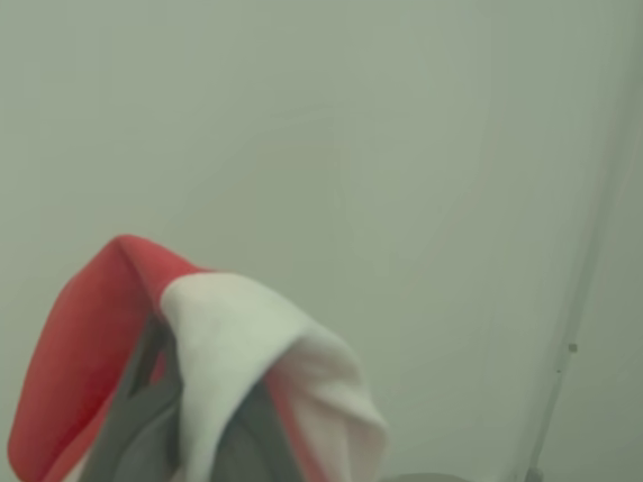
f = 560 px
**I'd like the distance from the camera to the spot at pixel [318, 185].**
0.708 metres, roughly.

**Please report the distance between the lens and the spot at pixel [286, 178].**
I'd estimate 0.681 metres.

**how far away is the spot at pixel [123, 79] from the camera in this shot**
I'd say 0.572 metres.

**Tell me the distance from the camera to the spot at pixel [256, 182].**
Roughly 0.663 metres from the viewpoint.

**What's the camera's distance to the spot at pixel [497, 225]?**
That's 0.912 metres.

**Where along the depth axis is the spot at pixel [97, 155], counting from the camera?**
Its depth is about 0.570 metres.

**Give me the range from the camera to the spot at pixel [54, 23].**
That's 0.529 metres.

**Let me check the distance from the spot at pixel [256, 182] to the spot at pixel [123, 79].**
Close to 0.195 metres.

